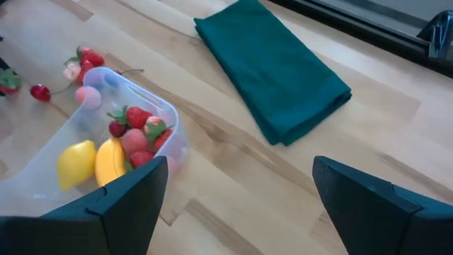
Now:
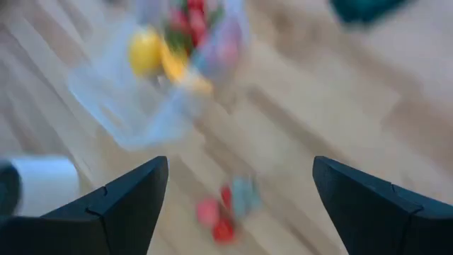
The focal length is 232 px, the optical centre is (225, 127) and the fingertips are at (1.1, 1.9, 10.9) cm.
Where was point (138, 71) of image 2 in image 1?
[67, 184]
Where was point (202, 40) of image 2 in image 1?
[142, 157]
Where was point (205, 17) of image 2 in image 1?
[147, 135]
